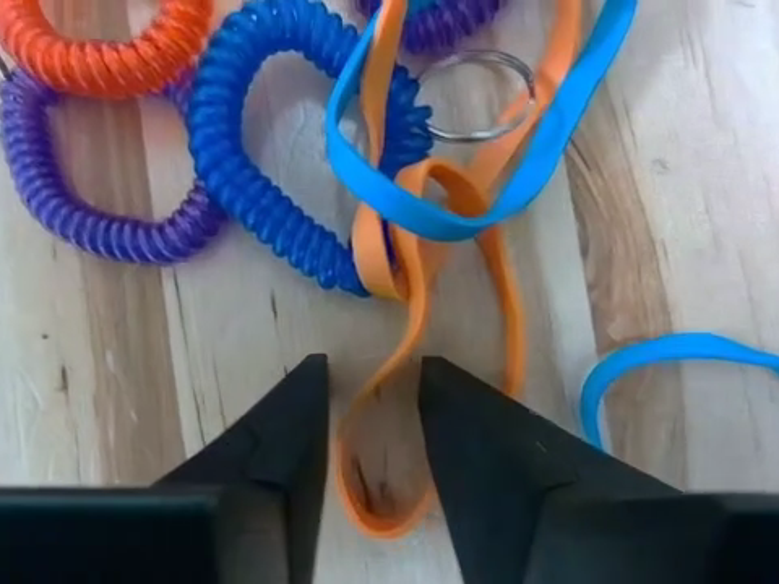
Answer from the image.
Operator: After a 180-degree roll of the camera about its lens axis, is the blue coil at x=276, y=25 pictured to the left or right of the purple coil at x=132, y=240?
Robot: Left
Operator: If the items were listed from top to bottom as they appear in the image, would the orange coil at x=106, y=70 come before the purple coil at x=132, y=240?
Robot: Yes
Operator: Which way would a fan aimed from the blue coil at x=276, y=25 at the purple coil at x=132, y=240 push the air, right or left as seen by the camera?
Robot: Left
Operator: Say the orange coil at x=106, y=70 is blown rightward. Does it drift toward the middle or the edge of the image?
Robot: The middle
